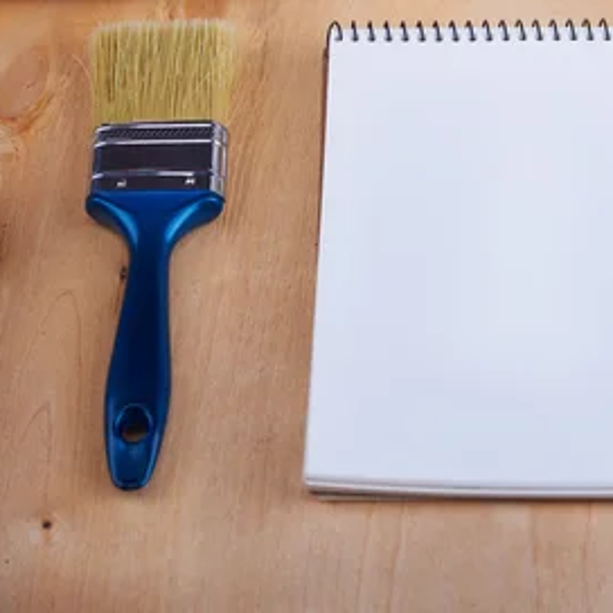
What's the camera's distance to the metal spiral binding in centimeters? Answer: 93.1
Could you work out the distance between the metal spiral binding at (528, 30) and the spiral notebook at (526, 264) in centimeters? Answer: 10.3
At what distance from the camera does the spiral notebook appear in centimeters? Answer: 87.8
